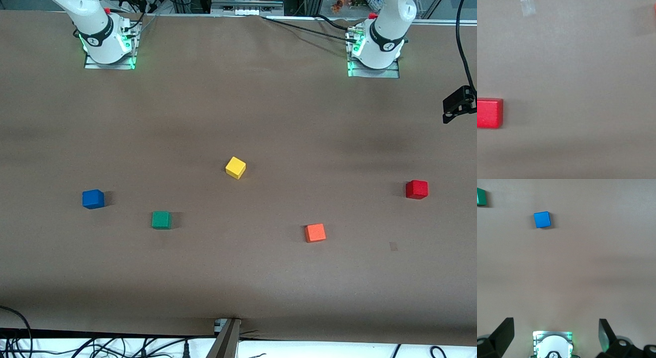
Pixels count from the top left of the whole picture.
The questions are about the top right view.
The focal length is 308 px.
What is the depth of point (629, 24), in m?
0.554
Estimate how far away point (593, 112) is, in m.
0.579
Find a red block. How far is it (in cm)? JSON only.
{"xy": [486, 112], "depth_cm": 53.5}
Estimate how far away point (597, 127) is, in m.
0.582
